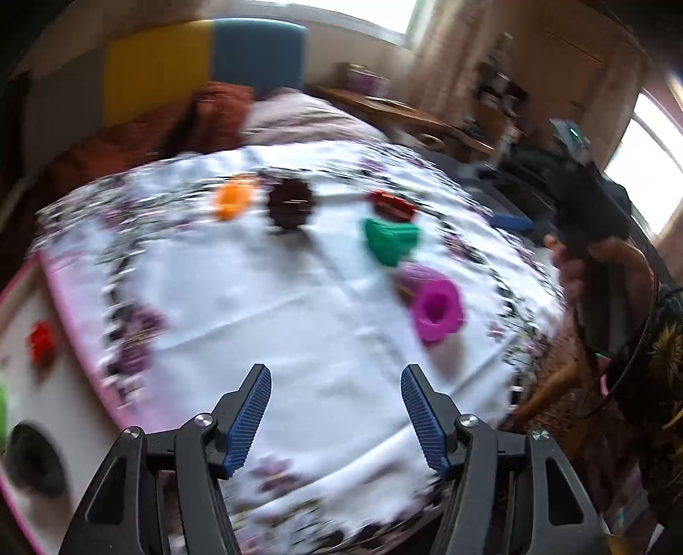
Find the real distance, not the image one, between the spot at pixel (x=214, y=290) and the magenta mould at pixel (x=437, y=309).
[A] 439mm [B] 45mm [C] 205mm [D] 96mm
C
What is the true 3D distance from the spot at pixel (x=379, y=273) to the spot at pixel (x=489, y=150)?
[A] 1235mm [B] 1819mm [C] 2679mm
B
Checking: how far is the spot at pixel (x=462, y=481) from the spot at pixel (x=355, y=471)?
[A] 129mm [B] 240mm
A
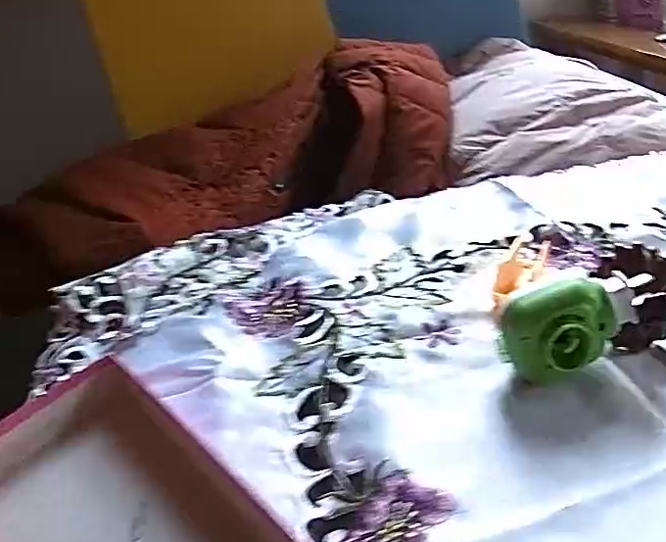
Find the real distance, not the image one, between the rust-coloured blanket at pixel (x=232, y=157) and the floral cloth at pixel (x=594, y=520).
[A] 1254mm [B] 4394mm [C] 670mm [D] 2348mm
C
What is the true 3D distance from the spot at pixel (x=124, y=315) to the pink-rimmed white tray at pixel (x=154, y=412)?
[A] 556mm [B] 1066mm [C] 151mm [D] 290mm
C
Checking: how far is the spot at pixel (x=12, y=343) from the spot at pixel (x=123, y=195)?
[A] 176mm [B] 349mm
B
